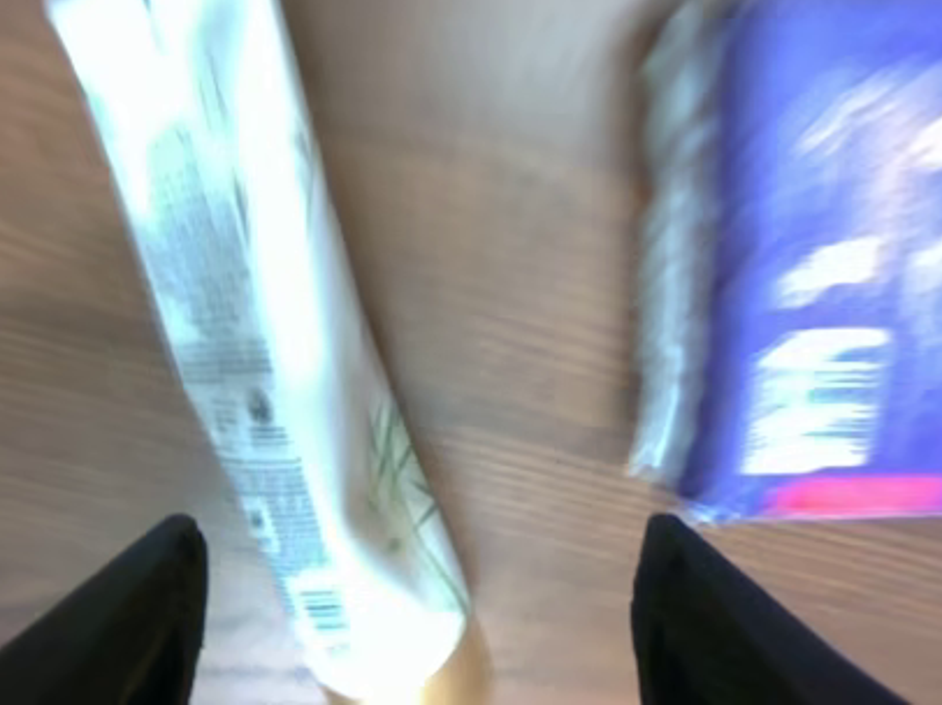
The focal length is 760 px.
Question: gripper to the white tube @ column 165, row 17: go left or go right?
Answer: With respect to the fingers, the white tube @ column 165, row 17 is located on the left.

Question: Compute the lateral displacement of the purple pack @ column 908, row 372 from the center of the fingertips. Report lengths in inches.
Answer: Lining my fingers up with the purple pack @ column 908, row 372 takes a sideways move of 4.3in right.

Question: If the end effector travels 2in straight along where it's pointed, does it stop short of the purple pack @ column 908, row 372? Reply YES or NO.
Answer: YES

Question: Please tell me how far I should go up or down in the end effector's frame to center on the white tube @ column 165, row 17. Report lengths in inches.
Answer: The TCP, moving up or down in gripper coordinates to center on the white tube @ column 165, row 17, needs to go 2.1in up.

